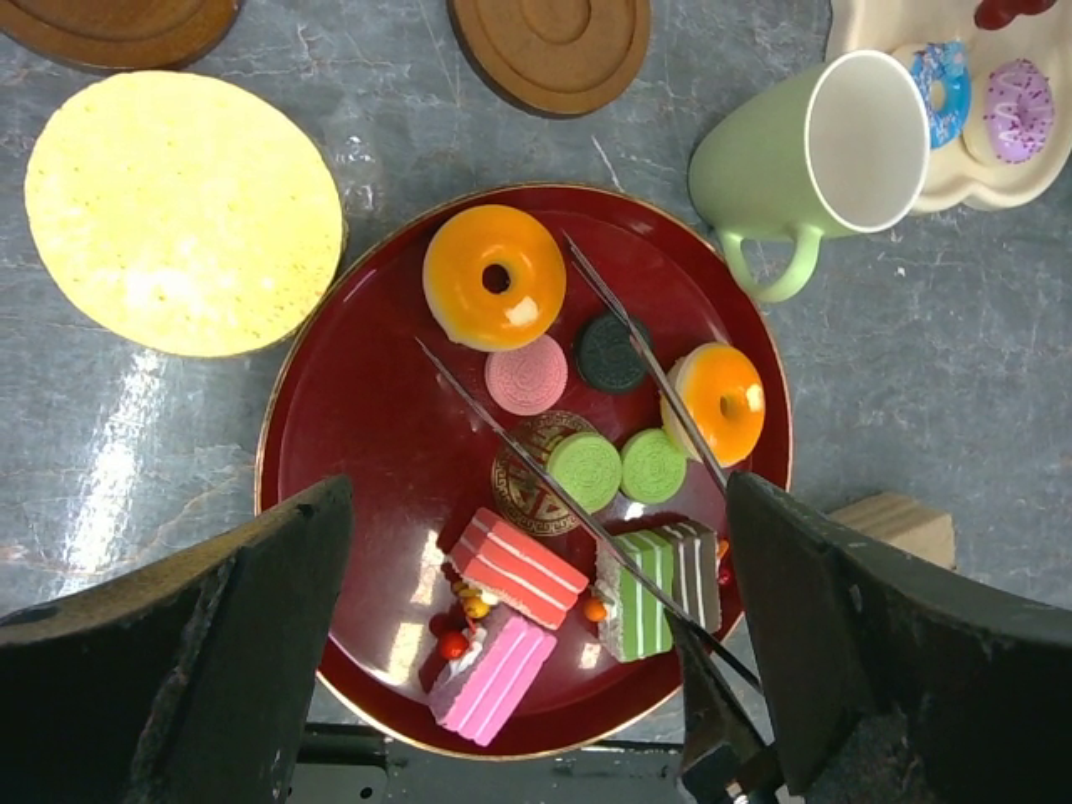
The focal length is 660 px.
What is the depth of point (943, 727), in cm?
6.7
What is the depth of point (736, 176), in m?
0.34
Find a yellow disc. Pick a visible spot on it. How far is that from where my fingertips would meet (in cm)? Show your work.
Where the fingertips would meet: at (537, 490), depth ≈ 14.9 cm
Yellow disc: at (175, 210), depth ≈ 24.4 cm
Ahead = object depth - fingertip depth = 24.4 - 14.9 = 9.5 cm
Right of the fingertips ≈ -13.7 cm
Down from the fingertips ≈ -9.2 cm
Total distance = sqrt(ahead^2 + right^2 + down^2) = sqrt(9.5^2 + (-13.7)^2 + (-9.2)^2) = 19.0 cm
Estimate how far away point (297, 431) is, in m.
0.30
